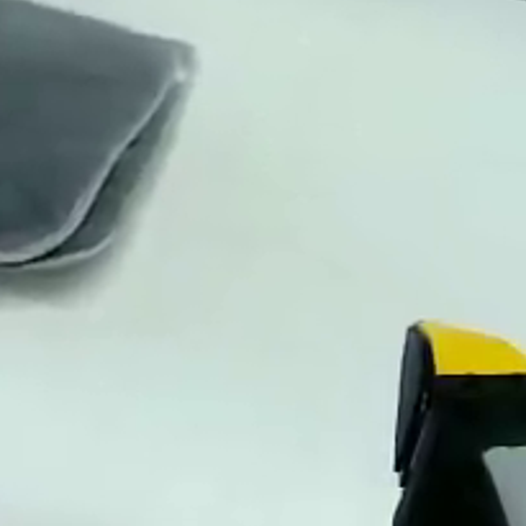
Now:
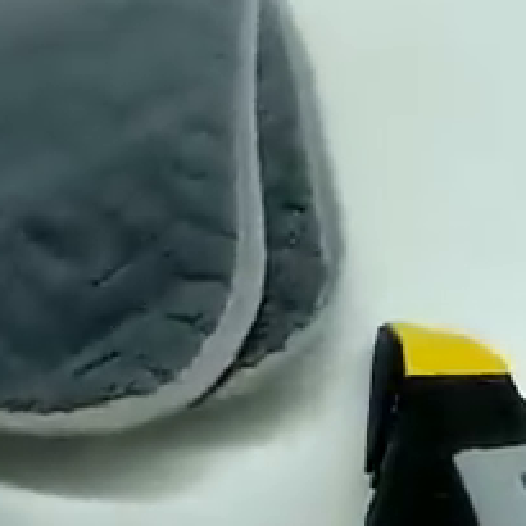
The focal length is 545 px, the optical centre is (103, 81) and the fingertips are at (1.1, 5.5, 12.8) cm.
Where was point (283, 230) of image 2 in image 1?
[96, 218]
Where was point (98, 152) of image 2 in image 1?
[28, 152]
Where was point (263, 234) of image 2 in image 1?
[83, 214]
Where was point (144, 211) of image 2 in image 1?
[36, 186]
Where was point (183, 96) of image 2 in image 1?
[85, 141]
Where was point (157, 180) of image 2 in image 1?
[50, 175]
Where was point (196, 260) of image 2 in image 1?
[47, 215]
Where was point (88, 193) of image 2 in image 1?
[14, 169]
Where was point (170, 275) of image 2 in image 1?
[32, 216]
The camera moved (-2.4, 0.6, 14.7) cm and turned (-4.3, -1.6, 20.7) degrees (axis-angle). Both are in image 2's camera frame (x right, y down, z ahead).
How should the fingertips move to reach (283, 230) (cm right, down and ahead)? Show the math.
Match in image 1: (96, 218)
Lens distortion: too large to triangulate
Depth by eye ≈ 14.3 cm
Right of the camera ≈ 5.0 cm
Down from the camera ≈ 4.2 cm
Offset = (right, down, depth) - fingertips = (5.0, 4.2, 14.3) - (1.1, 5.5, 12.8) = (3.9, -1.3, 1.5) cm
Is that point where the fingertips would close? no
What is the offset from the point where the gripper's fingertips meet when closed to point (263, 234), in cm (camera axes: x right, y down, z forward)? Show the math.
Match in image 1: (83, 214)
Lens distortion: noticeable, but triangulation still works here
Corrected for the turn = (83, 214) rotated by (4.3, 1.6, -20.7) degrees = (138, 168)
Parallax in x = 138 - 263 = -125 px
Pixels from centre = 138 - 103 = 35 px
Depth = (focal length × move right - pixels from centre × move ahead) / parallax = (545 × (-2.4) - 35 × 14.7) / (-125) = (-1308 - 514.5) / (-125) = -1822.5 / (-125) = 14.6 cm
Right of the camera ≈ 4.5 cm
Down from the camera ≈ 4.4 cm
Offset = (right, down, depth) - fingertips = (4.5, 4.4, 14.6) - (1.1, 5.5, 12.8) = (3.4, -1.1, 1.8) cm
Is that point where the fingertips would close? no
